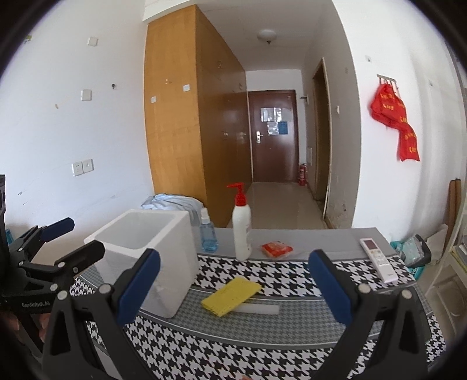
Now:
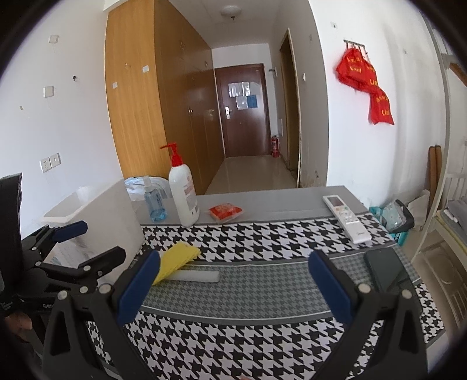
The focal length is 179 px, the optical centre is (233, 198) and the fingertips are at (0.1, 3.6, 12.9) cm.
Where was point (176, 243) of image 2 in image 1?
[234, 277]
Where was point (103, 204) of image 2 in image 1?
[172, 238]
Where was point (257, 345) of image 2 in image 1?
[312, 364]
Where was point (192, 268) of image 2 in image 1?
[253, 301]
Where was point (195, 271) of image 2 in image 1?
[256, 305]
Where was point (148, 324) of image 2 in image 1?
[214, 352]
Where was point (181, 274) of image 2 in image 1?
[243, 307]
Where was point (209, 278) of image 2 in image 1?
[270, 311]
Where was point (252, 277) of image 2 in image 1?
[306, 311]
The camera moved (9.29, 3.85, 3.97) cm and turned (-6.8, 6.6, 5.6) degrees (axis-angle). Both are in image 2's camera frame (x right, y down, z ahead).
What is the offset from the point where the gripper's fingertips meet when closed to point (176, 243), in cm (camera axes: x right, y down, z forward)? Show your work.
In image 1: (234, 277)
Lens distortion: too large to triangulate
Depth by eye ≈ 34.3 cm
Right of the camera ≈ -11.7 cm
Down from the camera ≈ 9.1 cm
From the fingertips = (right, down, depth) − fingertips = (-11.7, 9.1, 34.3) − (0.1, 3.6, 12.9) = (-11.8, 5.5, 21.4) cm
Would the fingertips close on that exact spot? no
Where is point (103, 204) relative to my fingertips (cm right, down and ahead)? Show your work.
In image 1: (172, 238)
Lens distortion: too large to triangulate
Depth by eye ≈ 25.5 cm
Right of the camera ≈ -23.0 cm
Down from the camera ≈ 1.0 cm
From the fingertips = (right, down, depth) − fingertips = (-23.0, 1.0, 25.5) − (0.1, 3.6, 12.9) = (-23.1, -2.6, 12.6) cm
Would the fingertips close on that exact spot? no
